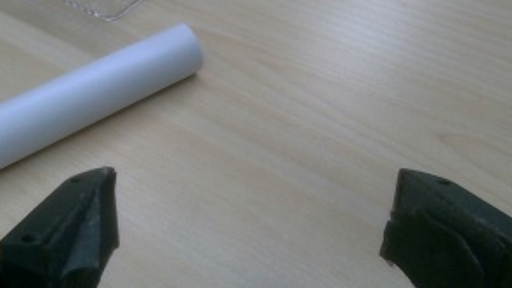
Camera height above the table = 14.8 centimetres
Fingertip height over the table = 5.0 centimetres
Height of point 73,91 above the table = 1.9 centimetres
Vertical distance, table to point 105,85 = 1.8 centimetres
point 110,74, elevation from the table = 2.0 centimetres
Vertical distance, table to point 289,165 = 0.0 centimetres
